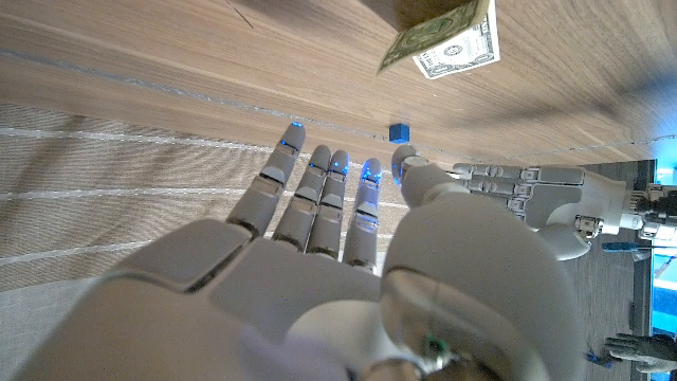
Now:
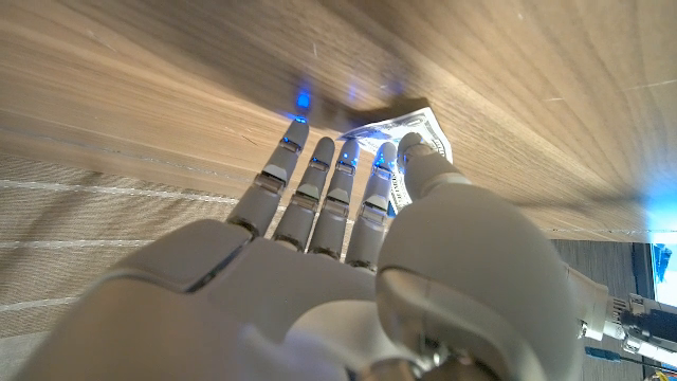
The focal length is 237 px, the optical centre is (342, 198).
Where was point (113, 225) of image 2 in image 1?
[108, 174]
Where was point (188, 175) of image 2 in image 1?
[179, 106]
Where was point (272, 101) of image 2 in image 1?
out of view
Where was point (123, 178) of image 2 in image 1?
[109, 122]
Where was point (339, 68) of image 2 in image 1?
out of view
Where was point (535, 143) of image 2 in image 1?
out of view
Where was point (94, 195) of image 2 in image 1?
[81, 141]
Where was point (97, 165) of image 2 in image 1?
[77, 103]
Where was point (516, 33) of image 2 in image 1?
out of view
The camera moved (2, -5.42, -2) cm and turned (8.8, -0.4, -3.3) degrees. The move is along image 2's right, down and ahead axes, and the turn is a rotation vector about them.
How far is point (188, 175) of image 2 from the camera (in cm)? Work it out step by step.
Match in image 1: (179, 106)
Lens distortion: small, but non-square pixels can throw off triangulation
Depth by eye ≈ 43.0 cm
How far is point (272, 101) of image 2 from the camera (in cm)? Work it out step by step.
Match in image 1: out of view, so can't triangulate
Depth by eye ≈ 15.5 cm
